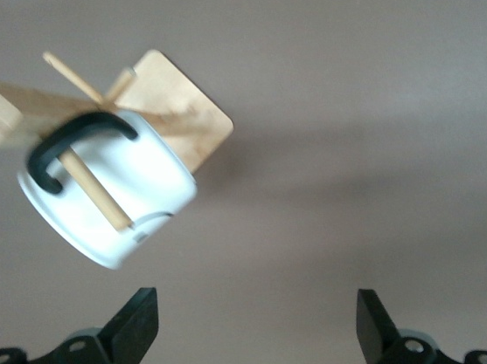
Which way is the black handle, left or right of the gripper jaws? Left, no doubt.
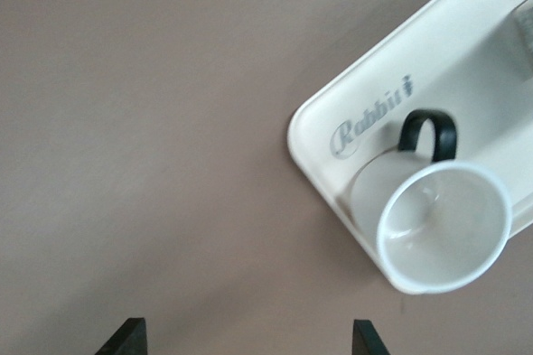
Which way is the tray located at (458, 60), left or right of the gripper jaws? Right, no doubt.
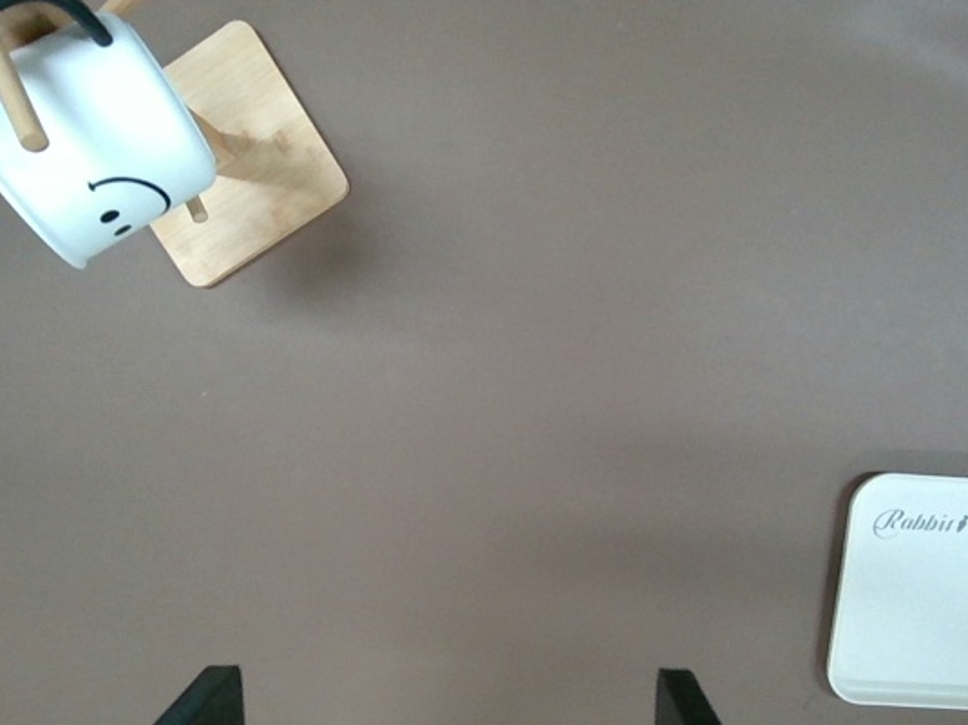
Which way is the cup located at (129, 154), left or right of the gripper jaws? Left, no doubt.
